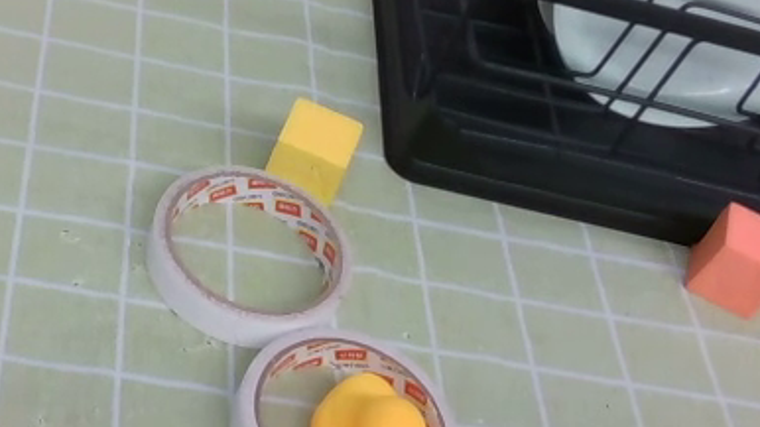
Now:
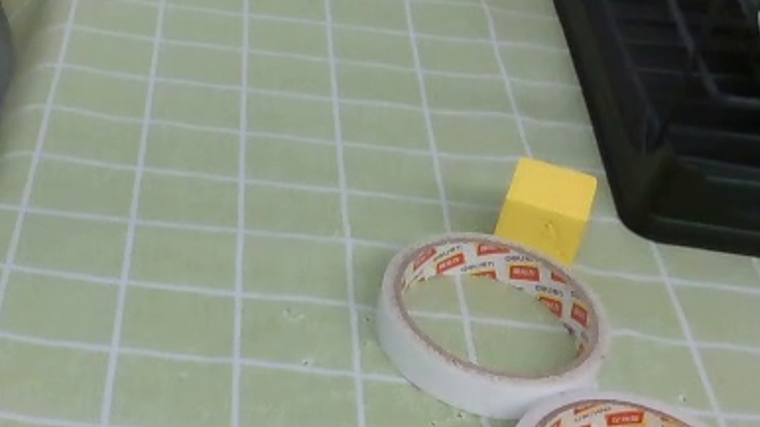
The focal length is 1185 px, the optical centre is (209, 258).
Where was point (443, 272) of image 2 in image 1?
[216, 201]
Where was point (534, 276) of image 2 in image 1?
[296, 212]
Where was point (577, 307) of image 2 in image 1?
[329, 246]
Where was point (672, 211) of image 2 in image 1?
[428, 157]
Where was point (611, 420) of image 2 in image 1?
[339, 355]
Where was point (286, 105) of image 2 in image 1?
[91, 11]
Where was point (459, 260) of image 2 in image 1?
[231, 191]
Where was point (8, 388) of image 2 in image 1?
out of view
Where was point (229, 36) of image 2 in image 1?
out of view
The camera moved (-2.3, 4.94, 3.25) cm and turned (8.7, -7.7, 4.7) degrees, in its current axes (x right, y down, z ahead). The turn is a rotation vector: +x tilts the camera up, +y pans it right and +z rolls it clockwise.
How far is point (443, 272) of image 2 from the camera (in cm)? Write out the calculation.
In image 1: (216, 201)
Lens distortion: small
With the camera's turn undone = (216, 201) rotated by (-8.7, 7.7, -4.7) degrees = (380, 375)
Parallax in y = 375 - 272 = 103 px
Pixels from centre = 375 - 258 = 117 px
Depth = (focal length × move down - pixels from centre × move ahead) / parallax = (1185 × 4.94 - 117 × 3.25) / 103 = (5853.9 - 380.25) / 103 = 5473.65 / 103 = 53.1 cm
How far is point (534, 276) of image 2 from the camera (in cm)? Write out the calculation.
In image 1: (296, 212)
Lens distortion: small
With the camera's turn undone = (296, 212) rotated by (-8.7, 7.7, -4.7) degrees = (463, 380)
Parallax in y = 380 - 276 = 104 px
Pixels from centre = 380 - 258 = 122 px
Depth = (focal length × move down - pixels from centre × move ahead) / parallax = (1185 × 4.94 - 122 × 3.25) / 104 = (5853.9 - 396.5) / 104 = 5457.4 / 104 = 52.5 cm
